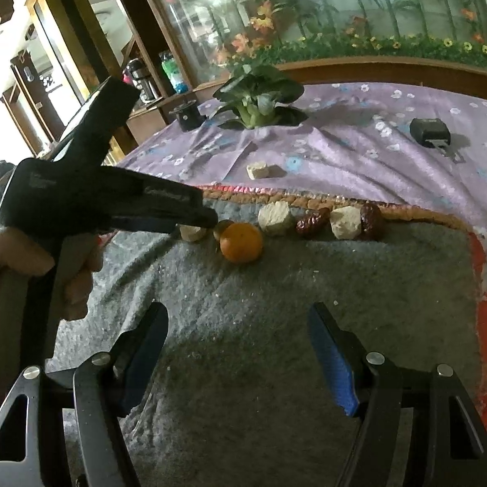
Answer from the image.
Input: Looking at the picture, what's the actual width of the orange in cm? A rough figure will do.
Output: Approximately 3 cm
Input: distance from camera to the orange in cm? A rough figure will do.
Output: Approximately 19 cm
